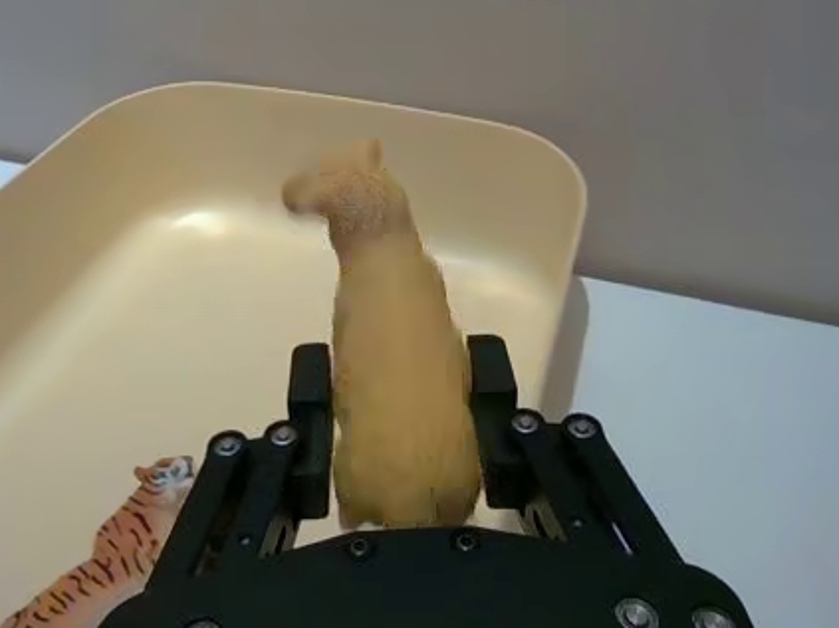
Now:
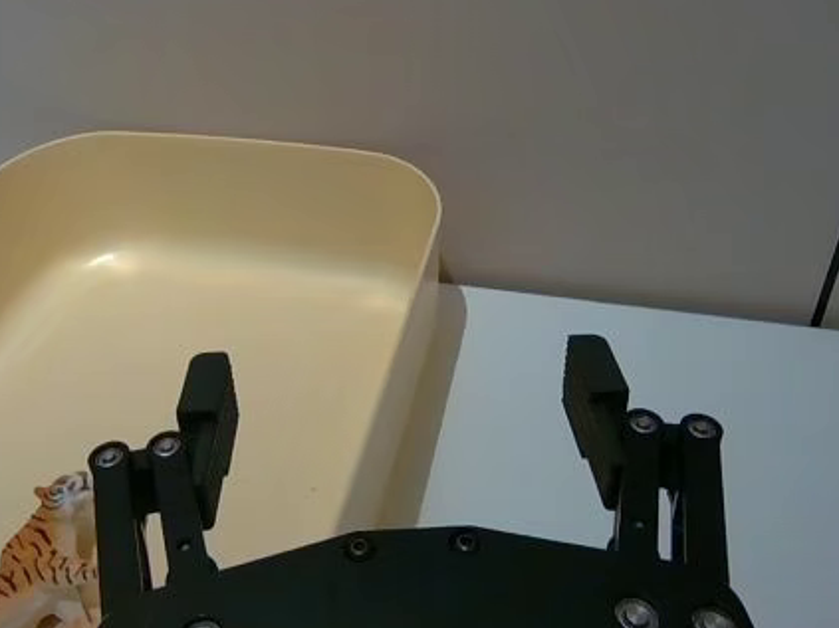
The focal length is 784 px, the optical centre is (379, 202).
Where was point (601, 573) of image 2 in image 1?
on the gripper
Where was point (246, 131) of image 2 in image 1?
[363, 92]
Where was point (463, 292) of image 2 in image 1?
[584, 284]
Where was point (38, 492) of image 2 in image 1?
[138, 473]
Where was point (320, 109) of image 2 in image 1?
[450, 73]
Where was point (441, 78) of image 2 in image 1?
[597, 46]
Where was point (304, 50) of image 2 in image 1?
[443, 5]
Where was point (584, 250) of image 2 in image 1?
[727, 249]
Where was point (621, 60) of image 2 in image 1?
[817, 38]
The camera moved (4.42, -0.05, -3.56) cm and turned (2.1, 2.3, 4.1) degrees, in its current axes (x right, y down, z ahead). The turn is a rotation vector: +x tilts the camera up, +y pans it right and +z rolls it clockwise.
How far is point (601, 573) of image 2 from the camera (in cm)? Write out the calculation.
In image 1: it moves with the camera, so can't triangulate
Depth by eye ≈ 10.9 cm
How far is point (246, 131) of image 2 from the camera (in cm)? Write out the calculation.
In image 1: (363, 92)
Lens distortion: small
With the camera's turn undone = (363, 92) rotated by (-2.1, -2.3, -4.1) degrees = (325, 124)
Disparity in x = 325 − 246 = 79 px
Pixels from centre = 325 − 379 = -54 px
Depth = (focal length × move right − pixels from centre × move ahead) ÷ disparity = (784 × 4.42 − (-54) × (-3.56)) ÷ 79 = (3465.28 − 192.24) ÷ 79 = 3273.04 ÷ 79 = 41.4 cm
